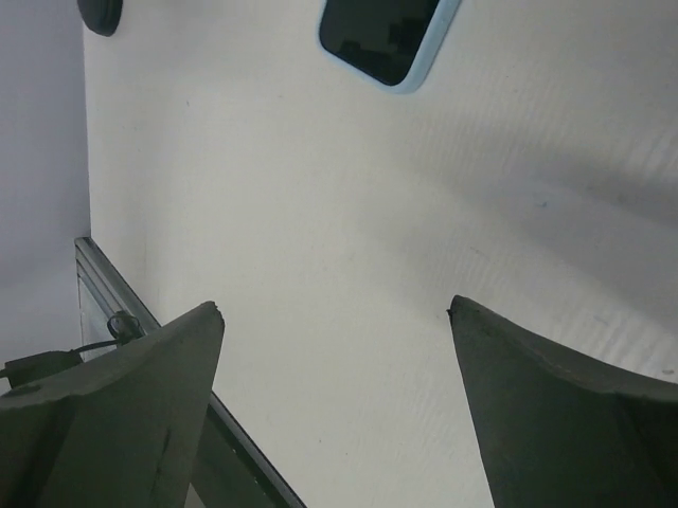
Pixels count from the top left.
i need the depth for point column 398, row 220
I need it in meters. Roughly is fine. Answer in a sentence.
The image puts point column 398, row 220 at a depth of 0.23 meters.
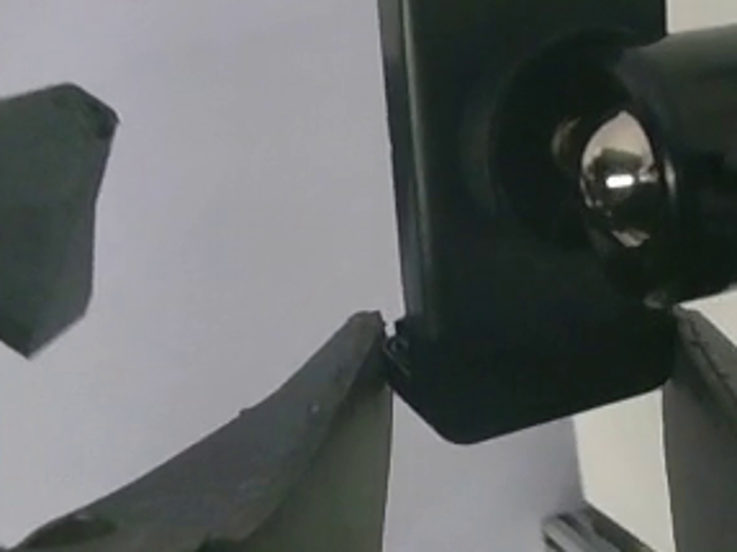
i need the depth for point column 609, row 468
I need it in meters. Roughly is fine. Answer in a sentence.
The image puts point column 609, row 468 at a depth of 0.58 meters.
